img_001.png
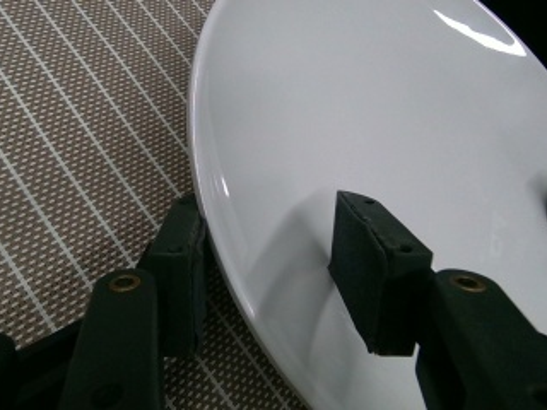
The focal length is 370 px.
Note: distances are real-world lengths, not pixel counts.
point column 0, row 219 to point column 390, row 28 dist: 177 millimeters
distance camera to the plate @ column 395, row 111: 166 millimeters
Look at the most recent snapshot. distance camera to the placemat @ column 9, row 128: 105 millimeters
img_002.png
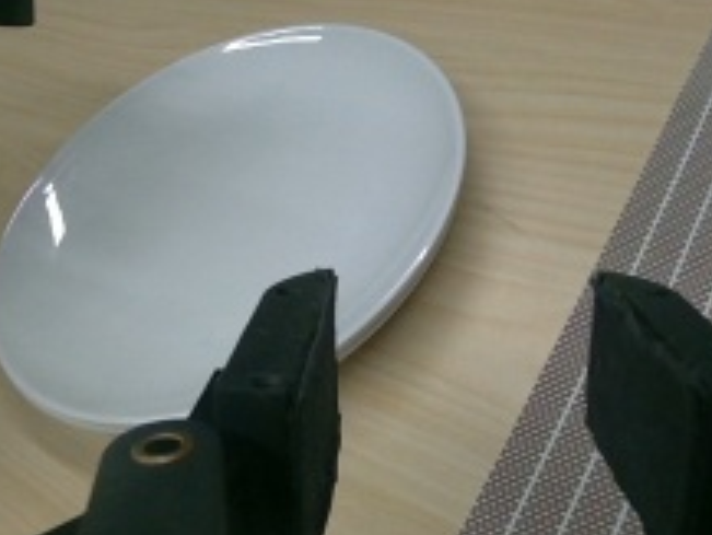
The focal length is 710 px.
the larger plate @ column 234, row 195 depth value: 312 millimeters
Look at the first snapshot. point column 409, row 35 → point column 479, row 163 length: 69 millimeters
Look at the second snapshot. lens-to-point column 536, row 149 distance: 274 millimeters
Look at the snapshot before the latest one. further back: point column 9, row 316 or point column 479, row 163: point column 479, row 163
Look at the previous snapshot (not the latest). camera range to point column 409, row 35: 183 millimeters
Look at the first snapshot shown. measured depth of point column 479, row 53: 195 millimeters
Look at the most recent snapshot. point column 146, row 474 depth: 65 millimeters
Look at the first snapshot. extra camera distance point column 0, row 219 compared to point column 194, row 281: 20 millimeters
